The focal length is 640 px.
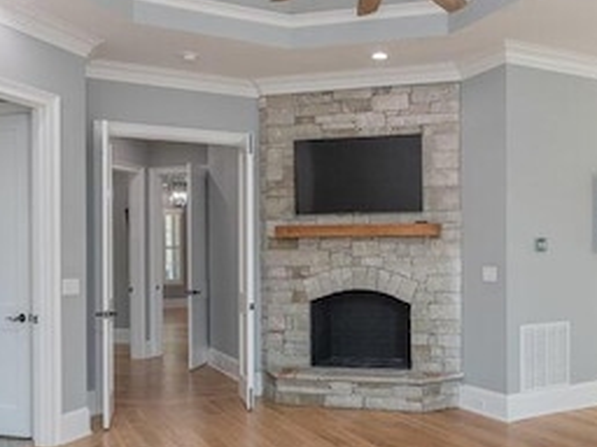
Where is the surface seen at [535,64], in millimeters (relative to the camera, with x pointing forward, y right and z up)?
(4928, 1903, 1272)

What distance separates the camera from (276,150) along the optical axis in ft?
19.1

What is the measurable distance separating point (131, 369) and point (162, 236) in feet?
5.50

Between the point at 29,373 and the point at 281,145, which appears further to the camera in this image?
the point at 281,145

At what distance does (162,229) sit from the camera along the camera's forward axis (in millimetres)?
8174

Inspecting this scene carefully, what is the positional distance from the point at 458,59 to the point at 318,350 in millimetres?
2790

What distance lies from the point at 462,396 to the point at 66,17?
4032 millimetres

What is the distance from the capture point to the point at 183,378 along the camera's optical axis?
6.80 meters

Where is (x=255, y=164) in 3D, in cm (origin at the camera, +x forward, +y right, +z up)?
(570, -33, 51)

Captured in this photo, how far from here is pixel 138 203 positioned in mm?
8059

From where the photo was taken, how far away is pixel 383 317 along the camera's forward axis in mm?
5663

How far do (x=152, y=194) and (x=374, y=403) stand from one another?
4.17 meters

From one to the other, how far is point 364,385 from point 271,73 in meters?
2.76

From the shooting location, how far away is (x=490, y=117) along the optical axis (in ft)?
16.4

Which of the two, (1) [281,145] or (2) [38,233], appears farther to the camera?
(1) [281,145]

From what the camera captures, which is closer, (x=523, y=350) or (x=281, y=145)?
(x=523, y=350)

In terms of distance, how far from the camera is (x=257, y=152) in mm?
5948

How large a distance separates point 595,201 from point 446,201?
129 centimetres

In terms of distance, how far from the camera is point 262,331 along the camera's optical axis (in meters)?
5.87

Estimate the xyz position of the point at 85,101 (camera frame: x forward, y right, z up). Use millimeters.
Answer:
(5054, -1525, 899)

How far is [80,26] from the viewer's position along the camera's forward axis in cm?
457
